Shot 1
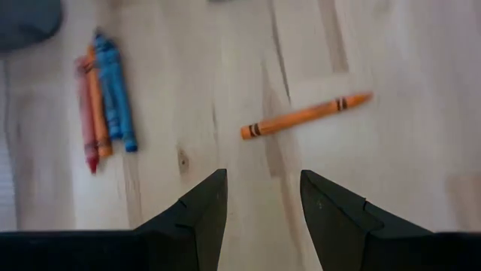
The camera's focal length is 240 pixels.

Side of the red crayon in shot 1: left.
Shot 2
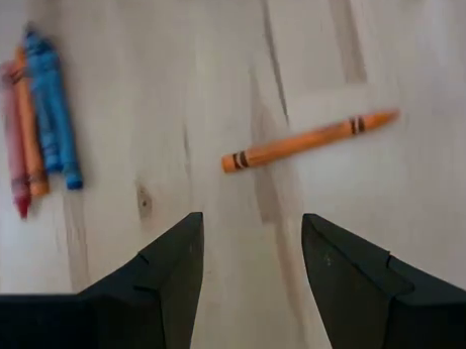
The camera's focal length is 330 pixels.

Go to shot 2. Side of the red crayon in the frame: left.
